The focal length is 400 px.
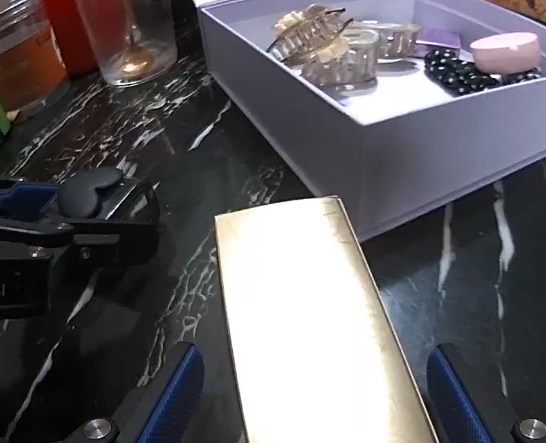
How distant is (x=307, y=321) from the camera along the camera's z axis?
0.097 m

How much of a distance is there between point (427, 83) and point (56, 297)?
0.263 metres

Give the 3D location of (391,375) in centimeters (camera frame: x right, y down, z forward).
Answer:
(2.7, 3.6, 8.5)

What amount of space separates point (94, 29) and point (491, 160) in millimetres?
298

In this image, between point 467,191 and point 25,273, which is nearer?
point 25,273

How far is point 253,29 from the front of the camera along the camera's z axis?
291mm

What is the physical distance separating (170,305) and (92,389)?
47 millimetres

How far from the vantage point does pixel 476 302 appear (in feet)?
0.446

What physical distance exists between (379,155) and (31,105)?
32.2cm

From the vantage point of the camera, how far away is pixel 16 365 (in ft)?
0.452

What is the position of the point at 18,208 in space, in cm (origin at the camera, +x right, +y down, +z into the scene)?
(-13.3, -0.8, 17.6)

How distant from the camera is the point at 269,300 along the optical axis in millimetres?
102

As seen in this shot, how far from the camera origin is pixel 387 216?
159 mm

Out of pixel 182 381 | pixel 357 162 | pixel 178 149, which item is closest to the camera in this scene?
pixel 182 381

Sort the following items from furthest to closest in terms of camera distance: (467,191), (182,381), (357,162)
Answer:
1. (467,191)
2. (357,162)
3. (182,381)

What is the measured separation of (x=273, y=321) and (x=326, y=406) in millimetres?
26

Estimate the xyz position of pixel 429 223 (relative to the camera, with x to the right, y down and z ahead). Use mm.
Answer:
(69, 0, 167)

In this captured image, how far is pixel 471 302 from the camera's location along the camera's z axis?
136mm

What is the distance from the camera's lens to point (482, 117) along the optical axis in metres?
0.146

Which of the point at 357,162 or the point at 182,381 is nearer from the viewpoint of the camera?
the point at 182,381

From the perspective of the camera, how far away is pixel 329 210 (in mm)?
121

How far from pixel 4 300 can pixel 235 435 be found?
0.085 m

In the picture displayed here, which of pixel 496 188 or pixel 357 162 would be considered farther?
pixel 496 188
